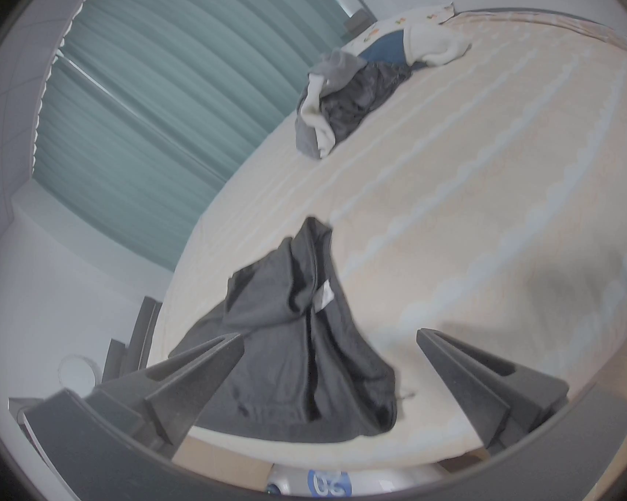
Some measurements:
**How much is the distance from the point at (x=250, y=258) to the point at (x=428, y=250)?
A) 26.0 inches
B) 11.9 inches
C) 56.6 inches**
B) 11.9 inches

**How long would a straight line from the point at (x=390, y=259) to the point at (x=468, y=126) be?
A) 7.0 inches
B) 11.6 inches**
A) 7.0 inches

**Less than 9 inches from the camera: is that where the point at (x=467, y=194) is?
A) No
B) Yes**
B) Yes

**Given the point at (x=376, y=146) and the point at (x=384, y=276), return the one farther from the camera.
A) the point at (x=384, y=276)
B) the point at (x=376, y=146)**
B) the point at (x=376, y=146)

**depth from camera for the point at (x=250, y=258)
A) 4.6 inches
B) 24.2 inches
C) 13.9 inches
D) 8.0 inches**
C) 13.9 inches

